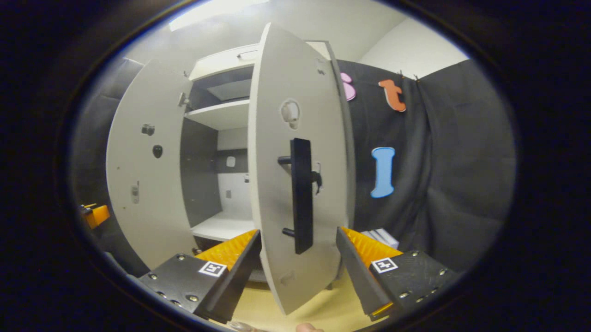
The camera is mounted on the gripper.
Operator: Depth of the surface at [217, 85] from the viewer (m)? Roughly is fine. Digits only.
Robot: 0.44
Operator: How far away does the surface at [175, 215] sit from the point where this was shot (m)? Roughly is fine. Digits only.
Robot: 0.31
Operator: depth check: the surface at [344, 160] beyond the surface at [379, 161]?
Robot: No
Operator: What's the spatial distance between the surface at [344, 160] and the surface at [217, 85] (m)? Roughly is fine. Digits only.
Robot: 0.57
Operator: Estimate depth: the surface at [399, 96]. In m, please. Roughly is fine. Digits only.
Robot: 0.64
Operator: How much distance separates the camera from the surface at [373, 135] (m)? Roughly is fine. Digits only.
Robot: 0.68
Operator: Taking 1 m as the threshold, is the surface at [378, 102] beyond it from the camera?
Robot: No
